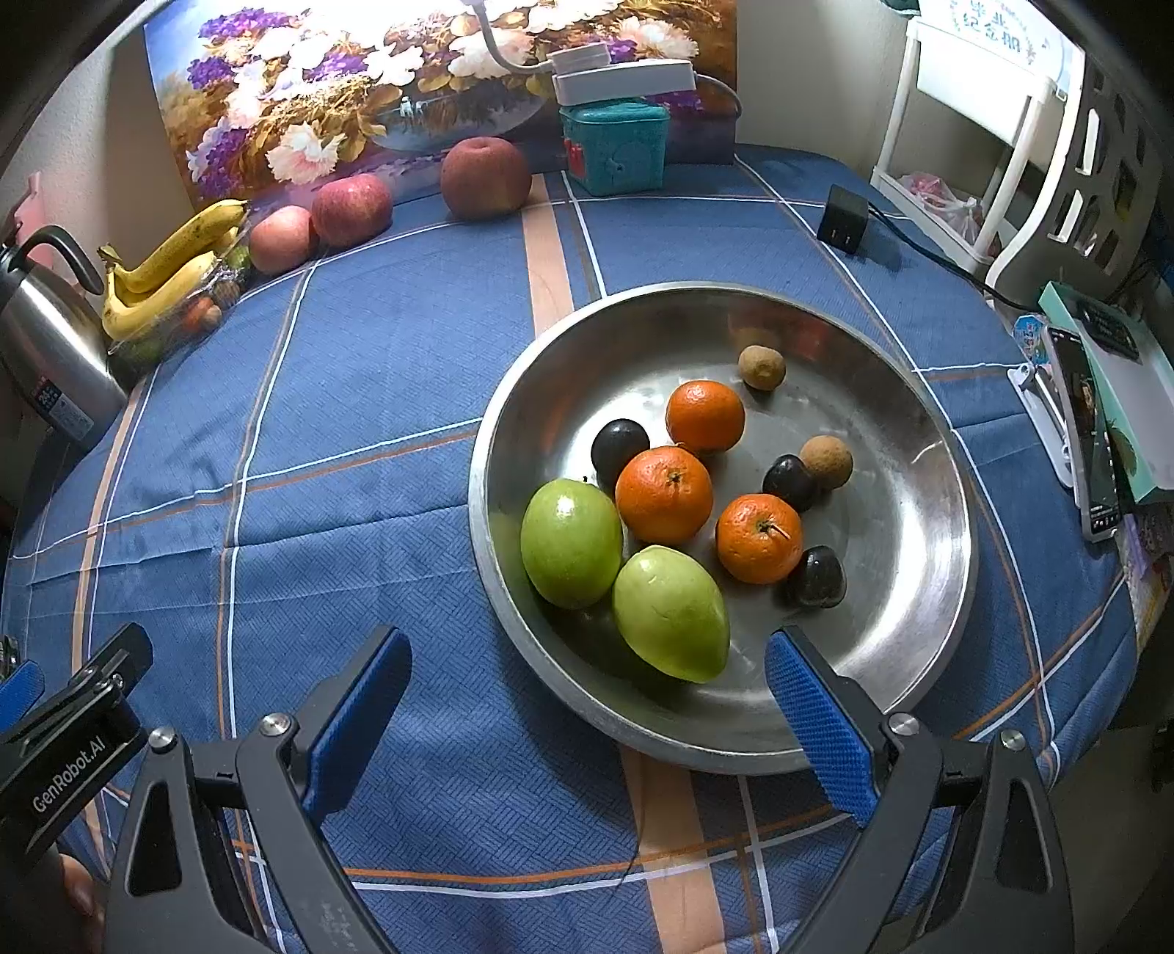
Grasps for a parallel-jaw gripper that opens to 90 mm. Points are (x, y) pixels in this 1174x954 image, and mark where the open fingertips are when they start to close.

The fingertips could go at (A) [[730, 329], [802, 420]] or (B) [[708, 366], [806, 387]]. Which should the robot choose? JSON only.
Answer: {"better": "B", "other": "blocked"}

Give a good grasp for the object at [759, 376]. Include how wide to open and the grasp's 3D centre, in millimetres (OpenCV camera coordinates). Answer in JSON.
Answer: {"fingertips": [[696, 352], [819, 397]], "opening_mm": 72, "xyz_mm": [93, -70, 221]}

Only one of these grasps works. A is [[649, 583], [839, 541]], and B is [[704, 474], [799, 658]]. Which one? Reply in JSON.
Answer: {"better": "B", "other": "blocked"}

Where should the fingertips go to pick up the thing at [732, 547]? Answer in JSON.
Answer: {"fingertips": [[698, 506], [847, 630]]}

